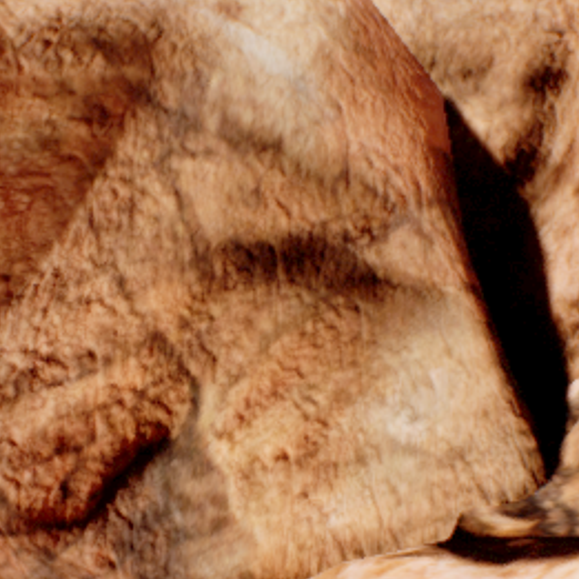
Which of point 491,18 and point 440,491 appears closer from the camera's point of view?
point 440,491

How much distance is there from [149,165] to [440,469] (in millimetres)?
3295

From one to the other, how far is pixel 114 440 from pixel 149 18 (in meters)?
3.28

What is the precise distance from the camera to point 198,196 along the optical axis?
5.73 metres

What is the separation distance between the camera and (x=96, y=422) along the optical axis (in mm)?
5031

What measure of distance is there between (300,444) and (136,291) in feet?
5.68

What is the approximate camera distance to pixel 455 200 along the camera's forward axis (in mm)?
6545

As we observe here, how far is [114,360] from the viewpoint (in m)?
5.22

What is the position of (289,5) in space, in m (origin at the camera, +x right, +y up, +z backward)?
(-0.05, 2.17, -5.94)

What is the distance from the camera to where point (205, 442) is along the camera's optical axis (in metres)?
5.19

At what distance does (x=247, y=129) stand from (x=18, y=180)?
1.83 m

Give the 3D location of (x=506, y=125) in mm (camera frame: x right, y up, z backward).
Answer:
(1973, 1477, -7266)

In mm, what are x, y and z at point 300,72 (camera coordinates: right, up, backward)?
(39, 1650, -5866)

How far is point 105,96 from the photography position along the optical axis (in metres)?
5.75

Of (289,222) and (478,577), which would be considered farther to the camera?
(289,222)

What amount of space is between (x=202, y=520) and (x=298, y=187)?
2.73m

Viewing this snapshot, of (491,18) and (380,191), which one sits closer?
(380,191)

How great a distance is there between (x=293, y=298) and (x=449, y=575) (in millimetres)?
2436

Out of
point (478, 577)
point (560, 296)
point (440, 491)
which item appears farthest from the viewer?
point (560, 296)

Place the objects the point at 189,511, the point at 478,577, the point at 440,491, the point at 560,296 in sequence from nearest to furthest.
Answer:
the point at 478,577, the point at 189,511, the point at 440,491, the point at 560,296

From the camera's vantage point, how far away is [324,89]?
5914 mm

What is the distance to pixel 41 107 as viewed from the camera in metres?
5.54

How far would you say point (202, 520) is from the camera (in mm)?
5001
